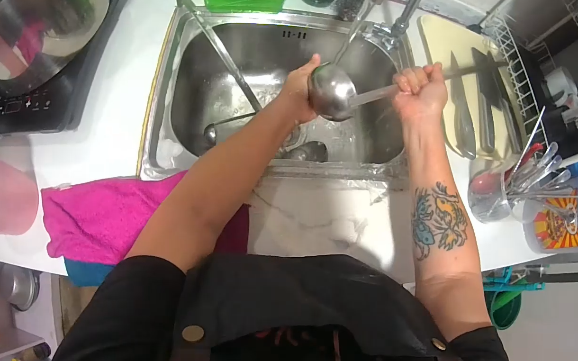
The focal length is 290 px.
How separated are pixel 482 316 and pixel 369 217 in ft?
0.72

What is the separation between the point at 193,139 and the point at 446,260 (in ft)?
1.57

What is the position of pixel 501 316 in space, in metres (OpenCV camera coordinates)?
(1.205, 0.765, 1.199)

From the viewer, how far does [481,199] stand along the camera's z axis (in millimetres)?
425

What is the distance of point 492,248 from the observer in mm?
466

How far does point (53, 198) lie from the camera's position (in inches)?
13.42

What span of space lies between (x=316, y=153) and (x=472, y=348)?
0.45 meters

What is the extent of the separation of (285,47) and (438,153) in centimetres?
51.2

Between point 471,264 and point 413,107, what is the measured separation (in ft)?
0.70

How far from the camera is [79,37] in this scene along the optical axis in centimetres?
33.4

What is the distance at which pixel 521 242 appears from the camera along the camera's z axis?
0.46 metres

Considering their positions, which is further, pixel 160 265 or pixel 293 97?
pixel 293 97

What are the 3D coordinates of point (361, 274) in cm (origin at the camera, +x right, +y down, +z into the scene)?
(7.3, 9.5, 28.0)

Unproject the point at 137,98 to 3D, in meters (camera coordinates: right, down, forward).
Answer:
(-0.241, -0.132, 0.408)

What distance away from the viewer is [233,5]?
461 millimetres

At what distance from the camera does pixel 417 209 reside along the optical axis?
33.5 centimetres

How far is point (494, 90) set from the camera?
0.52 metres

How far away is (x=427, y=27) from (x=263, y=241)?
0.54 metres

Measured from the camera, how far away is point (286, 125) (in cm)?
39.6
